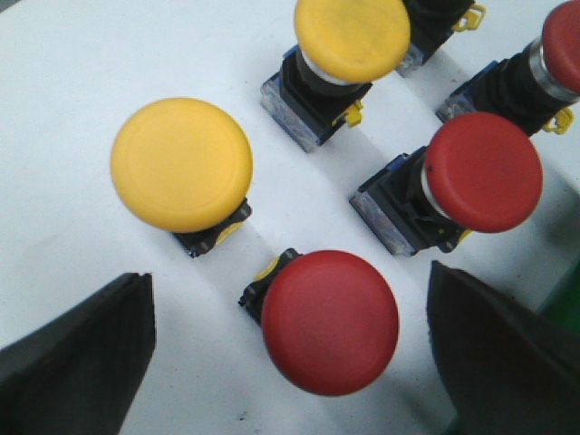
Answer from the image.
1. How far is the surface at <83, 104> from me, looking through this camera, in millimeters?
196 millimeters
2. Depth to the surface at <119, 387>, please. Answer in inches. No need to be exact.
4 inches
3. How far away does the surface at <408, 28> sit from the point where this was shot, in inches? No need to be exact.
6 inches
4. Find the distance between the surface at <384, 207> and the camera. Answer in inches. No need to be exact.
7 inches
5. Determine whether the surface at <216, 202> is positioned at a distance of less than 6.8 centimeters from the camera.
no
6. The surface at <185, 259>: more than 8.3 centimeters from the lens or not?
yes
